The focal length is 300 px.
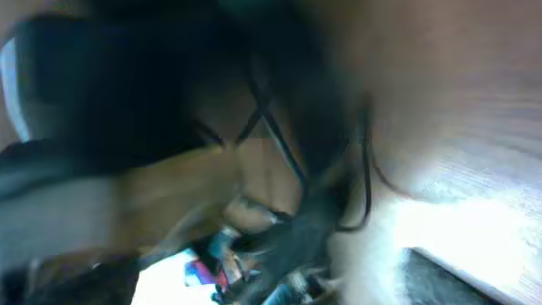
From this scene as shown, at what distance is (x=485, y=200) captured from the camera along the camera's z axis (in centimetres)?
18.6

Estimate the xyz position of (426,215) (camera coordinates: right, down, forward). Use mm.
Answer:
(129, 52, 241)

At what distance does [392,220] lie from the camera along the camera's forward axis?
0.291m

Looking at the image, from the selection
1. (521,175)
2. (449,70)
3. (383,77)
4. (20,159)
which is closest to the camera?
(20,159)

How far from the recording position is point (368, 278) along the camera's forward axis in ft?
1.174

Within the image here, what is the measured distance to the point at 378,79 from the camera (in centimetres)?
28.0

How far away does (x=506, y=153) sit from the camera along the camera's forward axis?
168 mm

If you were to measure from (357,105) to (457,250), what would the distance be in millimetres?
172

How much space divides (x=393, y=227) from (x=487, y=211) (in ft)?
0.367

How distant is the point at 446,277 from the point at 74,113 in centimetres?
18.7

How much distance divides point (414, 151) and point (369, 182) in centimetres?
8.7

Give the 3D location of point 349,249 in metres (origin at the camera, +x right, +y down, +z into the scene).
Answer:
(0.107, 0.133, 0.400)

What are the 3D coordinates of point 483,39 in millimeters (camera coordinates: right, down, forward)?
(125, -67, 172)

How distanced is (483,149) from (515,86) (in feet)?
0.136

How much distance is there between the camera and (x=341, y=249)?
42.8cm

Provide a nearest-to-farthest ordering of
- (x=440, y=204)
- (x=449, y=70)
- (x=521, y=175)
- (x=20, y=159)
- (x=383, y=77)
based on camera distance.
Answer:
1. (x=20, y=159)
2. (x=521, y=175)
3. (x=449, y=70)
4. (x=440, y=204)
5. (x=383, y=77)

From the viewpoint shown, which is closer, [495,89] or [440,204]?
[495,89]

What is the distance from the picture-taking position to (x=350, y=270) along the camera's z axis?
40.7 cm

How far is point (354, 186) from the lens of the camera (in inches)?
14.07

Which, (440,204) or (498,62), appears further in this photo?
(440,204)

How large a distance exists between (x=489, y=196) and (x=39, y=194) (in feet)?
0.778

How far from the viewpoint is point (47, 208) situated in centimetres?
11.4

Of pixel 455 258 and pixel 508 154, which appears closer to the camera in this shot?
pixel 508 154
